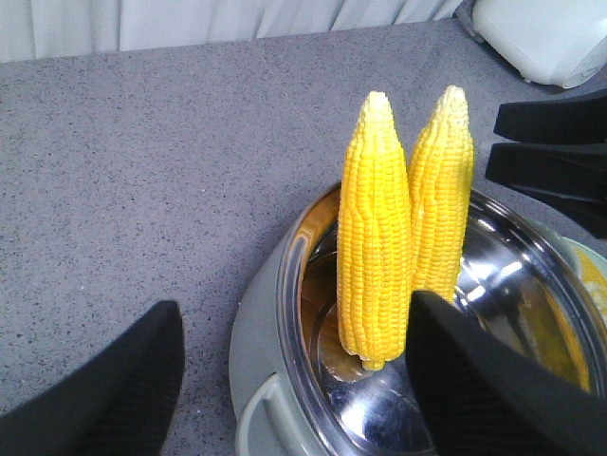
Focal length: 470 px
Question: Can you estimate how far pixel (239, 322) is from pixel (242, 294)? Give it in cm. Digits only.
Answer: 6.5

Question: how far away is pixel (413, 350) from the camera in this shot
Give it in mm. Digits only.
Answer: 112

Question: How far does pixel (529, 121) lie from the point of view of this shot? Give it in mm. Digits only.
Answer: 326

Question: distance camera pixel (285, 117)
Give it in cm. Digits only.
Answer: 53.0

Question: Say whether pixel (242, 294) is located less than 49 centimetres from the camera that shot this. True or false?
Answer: True.

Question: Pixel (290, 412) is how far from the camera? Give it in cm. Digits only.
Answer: 23.3

